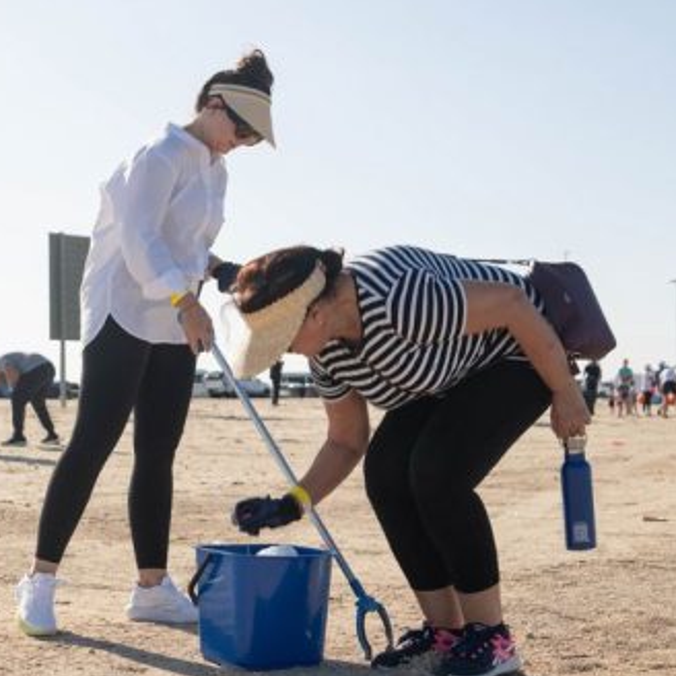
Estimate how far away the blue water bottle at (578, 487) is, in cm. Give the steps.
Endpoints: (574, 437), (580, 551)
True span ~ 37.0 cm
Span in the image = sqrt((580 - 574)**2 + (551 - 437)**2) = 114 px
Focal length ~ 1370 px
Depth = focal length * true span / span in the image = 1370 * 37.0 / 114 = 444.6 cm
